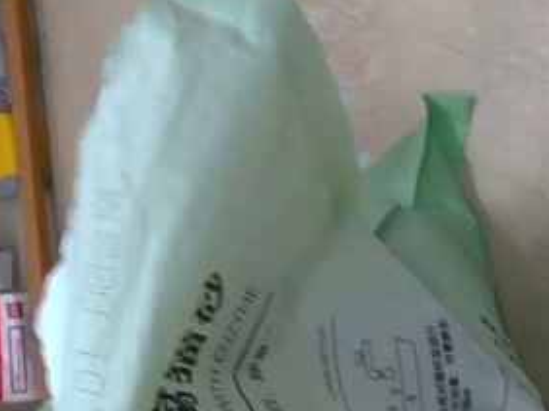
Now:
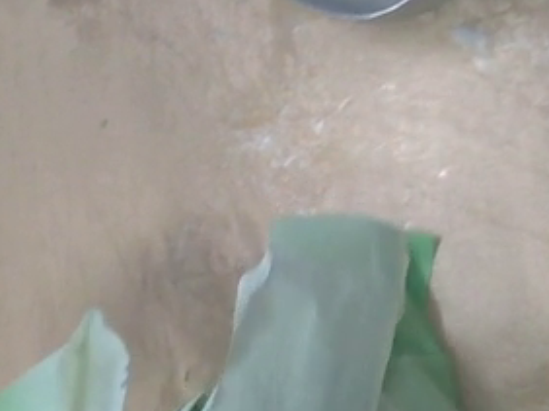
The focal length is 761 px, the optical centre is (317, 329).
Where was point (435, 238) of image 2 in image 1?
[470, 98]
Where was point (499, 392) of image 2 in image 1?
[529, 253]
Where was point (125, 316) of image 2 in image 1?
hidden
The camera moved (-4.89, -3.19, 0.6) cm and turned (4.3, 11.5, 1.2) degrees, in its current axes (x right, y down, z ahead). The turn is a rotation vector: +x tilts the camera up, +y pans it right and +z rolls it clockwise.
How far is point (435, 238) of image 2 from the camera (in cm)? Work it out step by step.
In image 1: (470, 98)
Lens distortion: small
Corrected for the turn = (470, 98) rotated by (-4.3, -11.5, -1.2) degrees = (310, 162)
Shift in x = 310 - 435 = -125 px
Pixels from centre = 310 - 317 = -7 px
Depth = (focal length * move right - pixels from centre * move ahead) / shift = (761 * (-4.89) - (-7) * 0.6) / (-125) = (-3721.29 - (-4.2)) / (-125) = -3717.09 / (-125) = 29.7 cm
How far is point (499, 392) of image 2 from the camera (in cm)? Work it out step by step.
In image 1: (529, 253)
Lens distortion: small
Corrected for the turn = (529, 253) rotated by (-4.3, -11.5, -1.2) degrees = (369, 309)
Shift in x = 369 - 499 = -130 px
Pixels from centre = 369 - 317 = 52 px
Depth = (focal length * move right - pixels from centre * move ahead) / shift = (761 * (-4.89) - 52 * 0.6) / (-130) = (-3721.29 - 31.2) / (-130) = -3752.49 / (-130) = 28.9 cm
